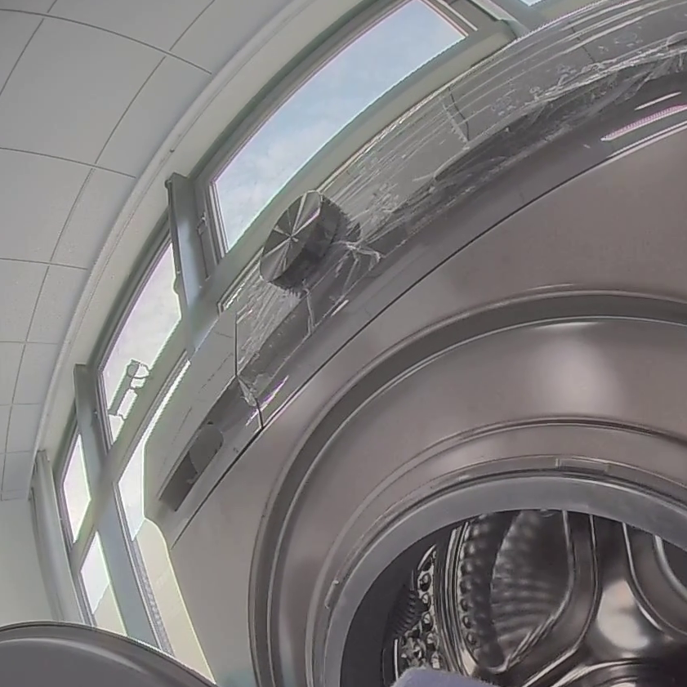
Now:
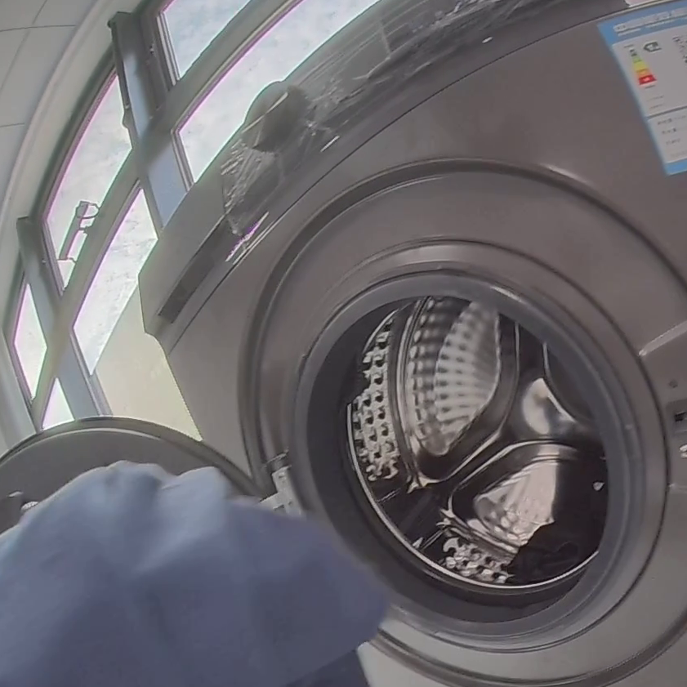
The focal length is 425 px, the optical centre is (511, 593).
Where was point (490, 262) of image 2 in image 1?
[639, 457]
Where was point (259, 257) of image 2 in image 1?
[279, 435]
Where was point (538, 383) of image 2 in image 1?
[620, 585]
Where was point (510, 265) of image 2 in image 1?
[675, 460]
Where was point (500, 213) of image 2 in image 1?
[655, 377]
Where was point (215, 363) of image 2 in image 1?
[223, 571]
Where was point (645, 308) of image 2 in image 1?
out of view
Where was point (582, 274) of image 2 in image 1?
out of view
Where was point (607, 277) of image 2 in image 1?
out of view
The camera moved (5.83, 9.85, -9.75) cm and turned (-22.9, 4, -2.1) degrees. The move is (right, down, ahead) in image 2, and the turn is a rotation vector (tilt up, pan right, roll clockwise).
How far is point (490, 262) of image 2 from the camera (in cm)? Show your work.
Same point in image 1: (639, 457)
Lens distortion: too large to triangulate
Depth by eye ≈ 23.0 cm
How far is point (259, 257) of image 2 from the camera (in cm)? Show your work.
Same point in image 1: (279, 435)
Lens distortion: too large to triangulate
Depth by eye ≈ 26.8 cm
